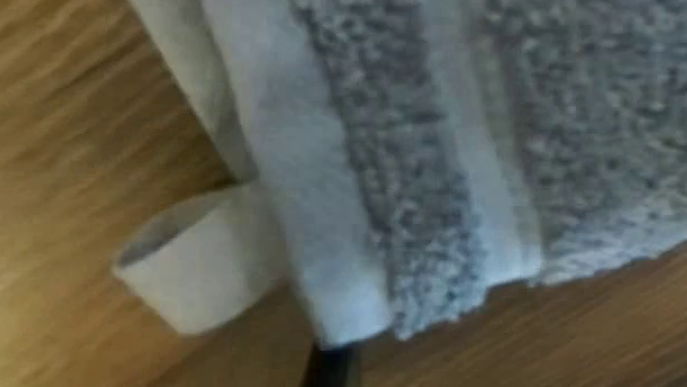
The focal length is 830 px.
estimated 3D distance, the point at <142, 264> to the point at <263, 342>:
33 mm
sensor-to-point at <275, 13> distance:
125 mm
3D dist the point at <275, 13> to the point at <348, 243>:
37 mm
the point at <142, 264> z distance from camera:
142 mm
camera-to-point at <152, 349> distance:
164 mm
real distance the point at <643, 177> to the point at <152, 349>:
97 mm
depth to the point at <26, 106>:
140 mm
